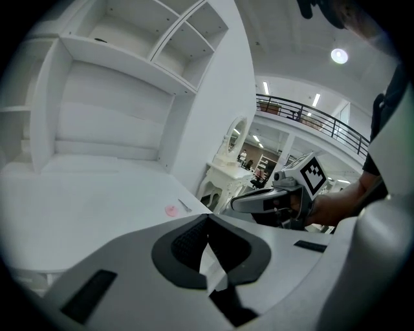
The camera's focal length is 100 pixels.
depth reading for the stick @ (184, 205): 394 millimetres
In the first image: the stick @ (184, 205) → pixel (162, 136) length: 537 millimetres
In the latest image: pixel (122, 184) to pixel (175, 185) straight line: 261 millimetres
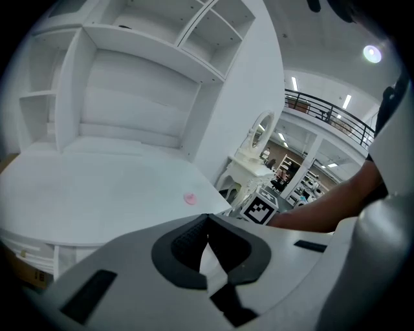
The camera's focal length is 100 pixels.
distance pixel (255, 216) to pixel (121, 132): 744 millimetres
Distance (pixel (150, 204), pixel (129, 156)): 286 millimetres
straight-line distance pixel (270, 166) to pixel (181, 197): 5796 millimetres
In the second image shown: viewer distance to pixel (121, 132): 461 millimetres
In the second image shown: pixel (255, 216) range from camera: 194 millimetres
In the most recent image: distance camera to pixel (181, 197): 329 millimetres
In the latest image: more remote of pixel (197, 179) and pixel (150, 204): pixel (197, 179)
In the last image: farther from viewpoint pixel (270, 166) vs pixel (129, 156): pixel (270, 166)
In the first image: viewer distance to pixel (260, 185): 3408 millimetres
